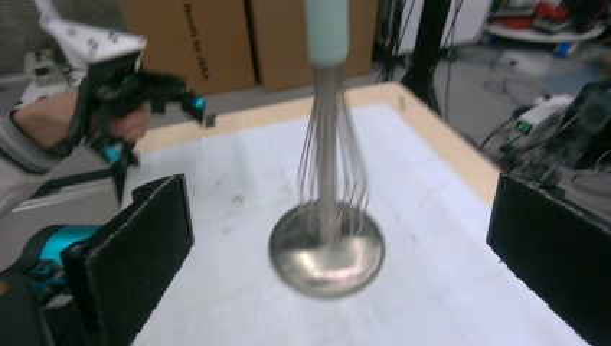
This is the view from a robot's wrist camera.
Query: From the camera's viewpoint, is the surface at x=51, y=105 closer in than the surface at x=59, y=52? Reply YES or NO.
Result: YES.
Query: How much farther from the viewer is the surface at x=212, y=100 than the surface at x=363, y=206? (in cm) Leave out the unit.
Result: 163.3
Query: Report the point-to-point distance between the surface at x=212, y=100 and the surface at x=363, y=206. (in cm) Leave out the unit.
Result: 185.3
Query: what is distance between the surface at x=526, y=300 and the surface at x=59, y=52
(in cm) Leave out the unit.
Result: 297.6
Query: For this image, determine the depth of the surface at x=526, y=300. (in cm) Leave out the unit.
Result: 33.6
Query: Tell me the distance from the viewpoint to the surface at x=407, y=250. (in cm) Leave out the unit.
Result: 39.0
